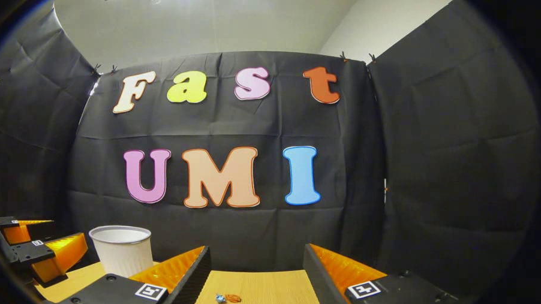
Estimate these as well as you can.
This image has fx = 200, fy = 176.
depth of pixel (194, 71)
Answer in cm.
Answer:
100.7 centimetres.
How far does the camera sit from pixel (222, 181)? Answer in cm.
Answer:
85.4 centimetres.
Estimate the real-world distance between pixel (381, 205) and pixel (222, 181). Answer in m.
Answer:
0.838 metres.
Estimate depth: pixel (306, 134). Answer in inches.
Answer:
37.4 inches.
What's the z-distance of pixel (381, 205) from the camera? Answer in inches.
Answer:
34.8 inches.
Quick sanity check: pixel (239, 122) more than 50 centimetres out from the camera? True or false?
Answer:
True.
